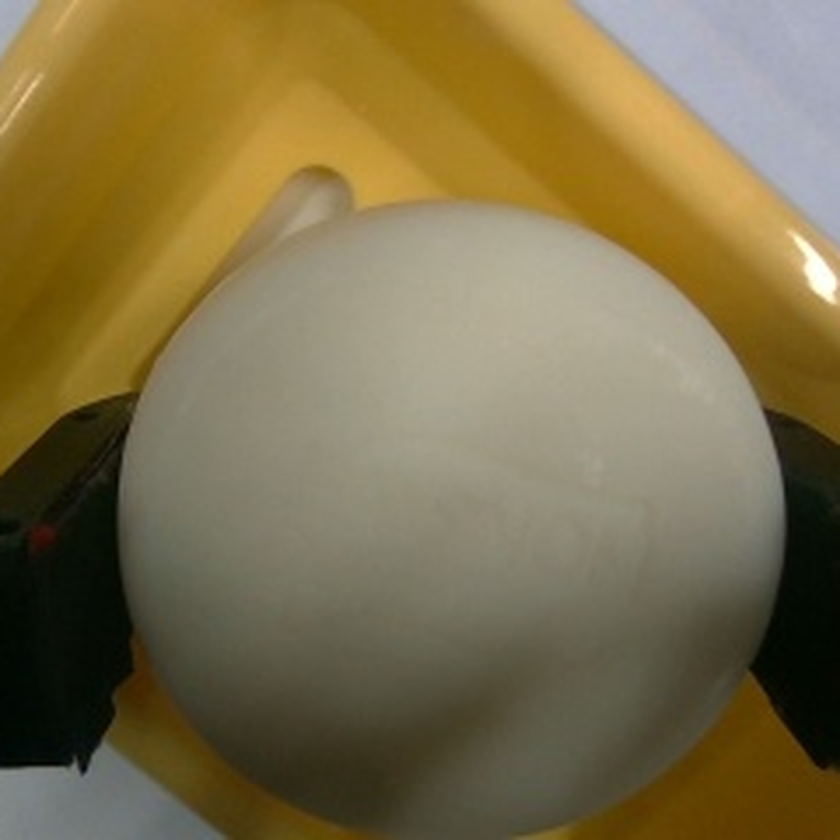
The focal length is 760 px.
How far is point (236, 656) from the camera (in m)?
0.07
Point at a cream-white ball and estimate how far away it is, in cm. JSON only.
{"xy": [453, 526], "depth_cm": 6.6}
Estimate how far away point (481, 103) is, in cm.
9.0
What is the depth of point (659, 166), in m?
0.07
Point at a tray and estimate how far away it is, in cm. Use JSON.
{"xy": [159, 106], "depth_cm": 9.3}
